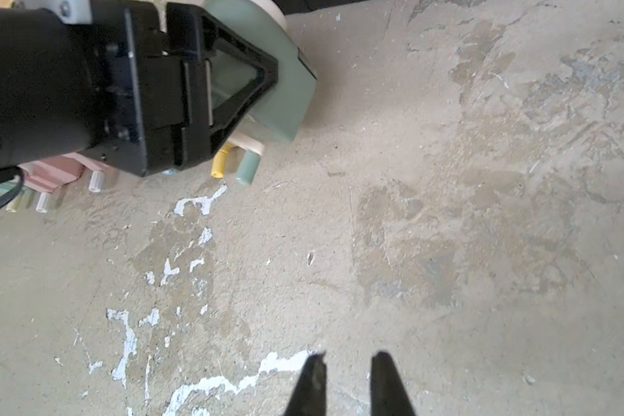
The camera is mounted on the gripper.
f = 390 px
<question>distance gripper fingertips→the crank at (248, 169) in cm? Number only.</question>
<answer>20.4</answer>
